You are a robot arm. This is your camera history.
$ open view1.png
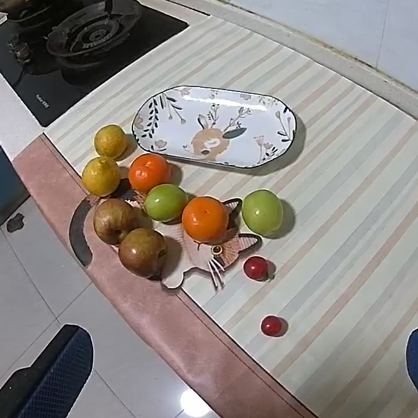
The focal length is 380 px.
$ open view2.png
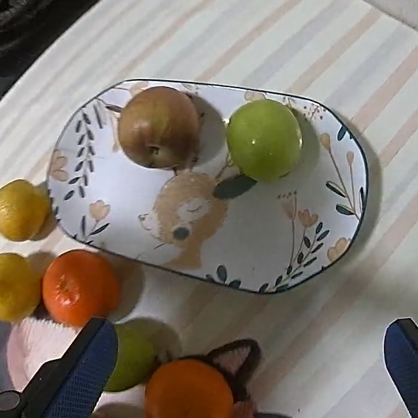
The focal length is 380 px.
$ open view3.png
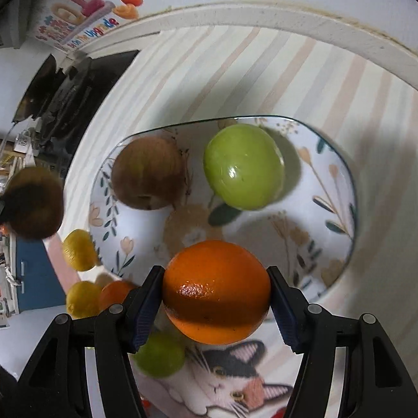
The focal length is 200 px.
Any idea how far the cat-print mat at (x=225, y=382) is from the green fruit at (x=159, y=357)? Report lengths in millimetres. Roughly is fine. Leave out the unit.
80
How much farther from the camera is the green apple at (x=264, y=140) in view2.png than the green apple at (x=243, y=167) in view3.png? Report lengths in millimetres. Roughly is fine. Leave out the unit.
143
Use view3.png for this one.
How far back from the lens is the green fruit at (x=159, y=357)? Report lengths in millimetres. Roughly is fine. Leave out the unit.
151
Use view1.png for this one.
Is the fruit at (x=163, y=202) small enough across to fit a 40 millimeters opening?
no
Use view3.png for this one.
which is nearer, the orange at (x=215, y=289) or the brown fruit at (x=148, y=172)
orange
